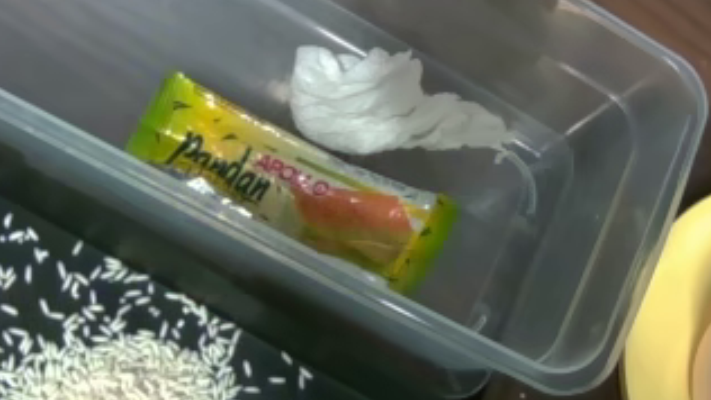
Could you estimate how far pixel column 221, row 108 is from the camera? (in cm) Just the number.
30.7
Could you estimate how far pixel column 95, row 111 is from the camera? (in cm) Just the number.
32.1
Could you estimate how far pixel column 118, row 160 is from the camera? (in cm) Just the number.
21.7
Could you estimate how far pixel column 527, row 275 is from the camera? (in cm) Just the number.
32.5
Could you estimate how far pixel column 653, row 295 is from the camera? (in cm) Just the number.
33.8
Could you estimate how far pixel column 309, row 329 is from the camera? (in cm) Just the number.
30.4
